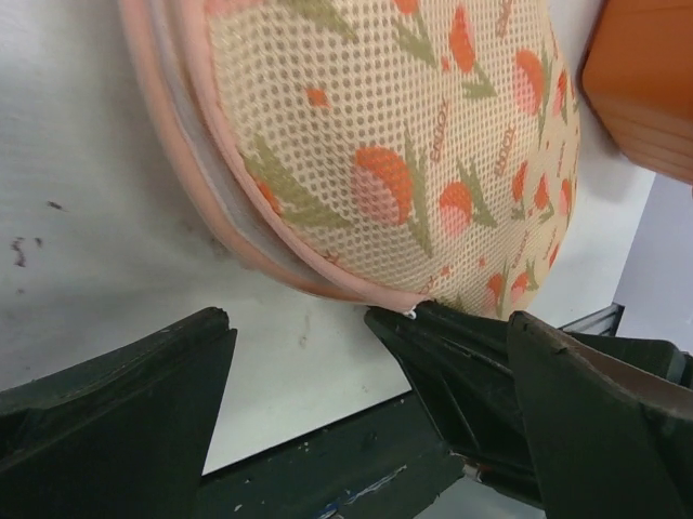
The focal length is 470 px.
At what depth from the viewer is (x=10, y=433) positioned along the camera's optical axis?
0.215 ft

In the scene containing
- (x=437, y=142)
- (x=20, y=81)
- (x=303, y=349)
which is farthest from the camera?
(x=303, y=349)

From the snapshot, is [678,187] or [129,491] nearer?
[129,491]

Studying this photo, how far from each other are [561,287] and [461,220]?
0.359 meters

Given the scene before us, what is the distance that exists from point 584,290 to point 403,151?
500 millimetres

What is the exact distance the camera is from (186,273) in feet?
0.583

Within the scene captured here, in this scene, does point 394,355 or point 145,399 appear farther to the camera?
point 394,355

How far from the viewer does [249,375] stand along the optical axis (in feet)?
0.708

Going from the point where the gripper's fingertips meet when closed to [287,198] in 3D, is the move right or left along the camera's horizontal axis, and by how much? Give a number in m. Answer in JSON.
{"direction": "left", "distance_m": 0.023}

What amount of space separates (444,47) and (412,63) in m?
0.020

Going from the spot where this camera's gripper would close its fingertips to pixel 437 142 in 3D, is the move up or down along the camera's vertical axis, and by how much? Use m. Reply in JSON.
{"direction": "up", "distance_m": 0.060}

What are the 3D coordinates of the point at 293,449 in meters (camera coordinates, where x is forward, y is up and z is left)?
(0.255, -0.103, 0.028)

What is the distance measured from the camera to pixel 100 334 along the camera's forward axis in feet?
0.533

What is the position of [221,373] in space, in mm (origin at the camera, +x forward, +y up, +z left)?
(141, -34, 37)

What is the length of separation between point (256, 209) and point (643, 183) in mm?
641

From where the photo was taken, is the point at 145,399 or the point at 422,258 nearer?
the point at 145,399

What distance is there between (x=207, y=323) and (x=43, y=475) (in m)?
0.062

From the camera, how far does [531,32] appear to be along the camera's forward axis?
0.191 metres

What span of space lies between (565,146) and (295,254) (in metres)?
0.195

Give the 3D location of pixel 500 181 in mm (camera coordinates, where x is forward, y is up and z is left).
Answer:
(203, 35, -69)

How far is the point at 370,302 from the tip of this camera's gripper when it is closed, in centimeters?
3.2

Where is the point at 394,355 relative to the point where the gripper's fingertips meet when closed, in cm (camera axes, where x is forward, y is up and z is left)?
(6.6, -2.5, -1.6)

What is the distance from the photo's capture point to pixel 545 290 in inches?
17.99

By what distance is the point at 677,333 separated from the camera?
2.216 ft

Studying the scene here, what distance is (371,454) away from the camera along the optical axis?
314 mm

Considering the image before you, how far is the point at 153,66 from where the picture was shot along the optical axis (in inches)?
4.02

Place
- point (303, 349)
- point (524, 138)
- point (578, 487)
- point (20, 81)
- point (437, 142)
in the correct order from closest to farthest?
point (578, 487) < point (20, 81) < point (437, 142) < point (524, 138) < point (303, 349)
